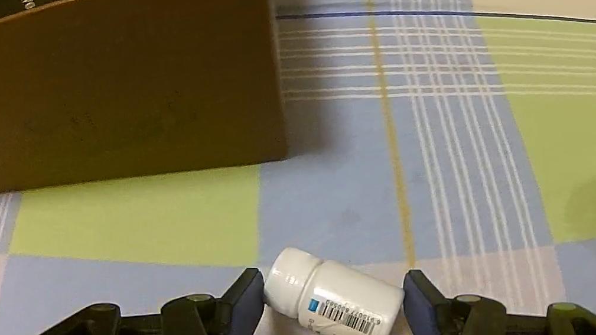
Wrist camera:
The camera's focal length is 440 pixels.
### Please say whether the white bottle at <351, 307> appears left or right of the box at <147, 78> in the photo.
right

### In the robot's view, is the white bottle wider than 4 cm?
nope

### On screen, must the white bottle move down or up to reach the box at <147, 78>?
up

